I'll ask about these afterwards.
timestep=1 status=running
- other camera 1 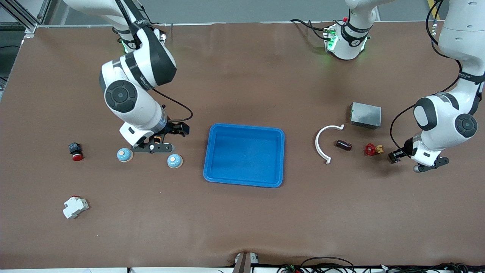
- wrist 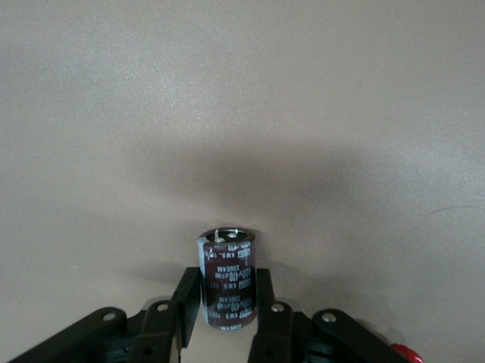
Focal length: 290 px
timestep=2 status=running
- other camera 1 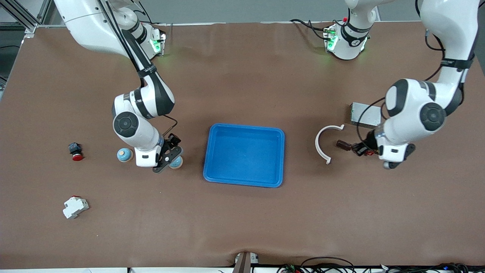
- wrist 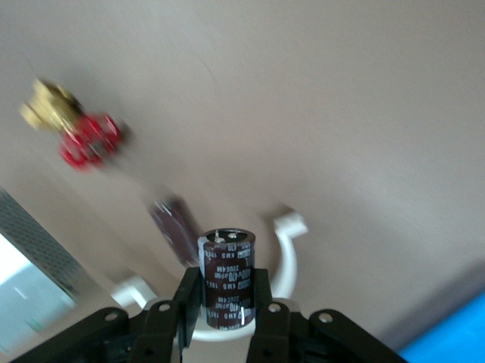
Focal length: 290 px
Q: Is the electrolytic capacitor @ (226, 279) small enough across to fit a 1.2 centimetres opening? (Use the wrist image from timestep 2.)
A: No.
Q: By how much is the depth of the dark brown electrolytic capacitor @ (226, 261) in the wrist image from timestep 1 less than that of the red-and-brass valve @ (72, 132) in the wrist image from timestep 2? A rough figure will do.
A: 8 centimetres.
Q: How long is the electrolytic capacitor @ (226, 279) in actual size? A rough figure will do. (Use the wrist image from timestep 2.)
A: 5 centimetres.
